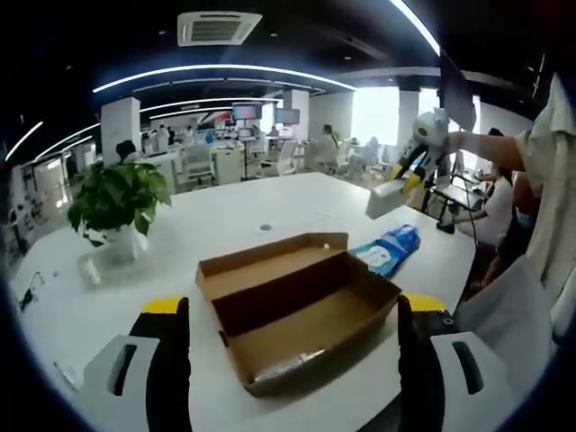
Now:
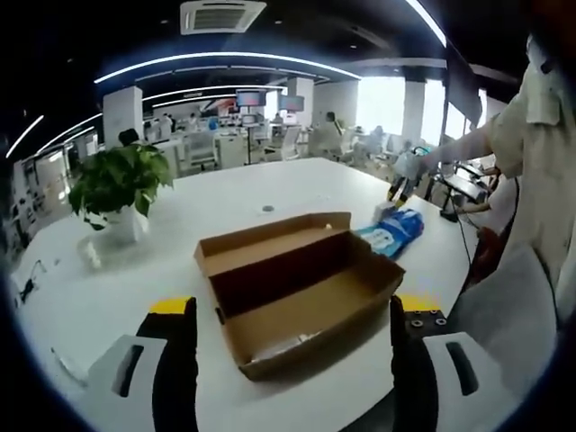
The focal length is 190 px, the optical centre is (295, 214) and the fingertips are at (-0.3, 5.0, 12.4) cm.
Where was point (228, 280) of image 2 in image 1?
[229, 303]
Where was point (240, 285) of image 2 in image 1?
[242, 307]
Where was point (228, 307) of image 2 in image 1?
[230, 328]
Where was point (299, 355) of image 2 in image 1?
[301, 372]
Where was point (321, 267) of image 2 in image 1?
[320, 287]
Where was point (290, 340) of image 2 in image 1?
[291, 359]
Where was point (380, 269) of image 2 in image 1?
[377, 288]
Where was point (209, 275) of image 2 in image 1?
[211, 299]
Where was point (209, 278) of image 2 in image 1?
[211, 302]
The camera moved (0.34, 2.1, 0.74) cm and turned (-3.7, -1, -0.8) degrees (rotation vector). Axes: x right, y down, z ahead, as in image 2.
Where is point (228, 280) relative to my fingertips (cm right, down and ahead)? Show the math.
In image 1: (229, 303)
Lens distortion: too large to triangulate
Depth by eye ~ 27.7 cm
Right of the camera ~ -10.6 cm
Down from the camera ~ 10.5 cm
Offset = (right, down, depth) - fingertips = (-10.6, 10.5, 27.7) - (-0.3, 5.0, 12.4) = (-10.3, 5.5, 15.3) cm
Between the fingers? no
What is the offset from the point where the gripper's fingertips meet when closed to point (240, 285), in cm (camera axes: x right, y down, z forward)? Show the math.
In image 1: (242, 307)
Lens distortion: too large to triangulate
Depth by eye ~ 29.2 cm
Right of the camera ~ -9.0 cm
Down from the camera ~ 11.9 cm
Offset = (right, down, depth) - fingertips = (-9.0, 11.9, 29.2) - (-0.3, 5.0, 12.4) = (-8.7, 6.9, 16.8) cm
Between the fingers? no
